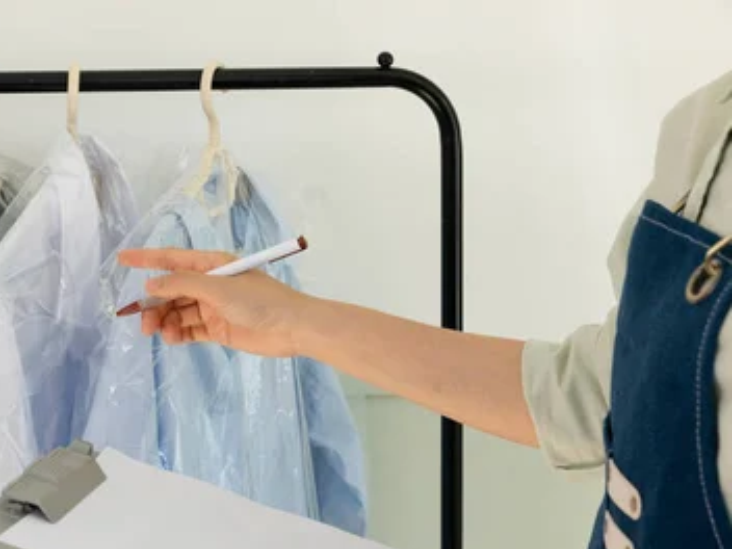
Question: Figure out the length of the pen located at <231, 269>. In centimeters, please.
Answer: Approximately 12.6 cm.

Question: What's the range from the camera to the pen located at <231, 269>, in centimeters?
Answer: Maybe 126.3 cm.

Question: Need depth of the metal clipboard clip located at <57, 483> from the camera. In centimeters, please.
Answer: 111.2 cm from the camera.

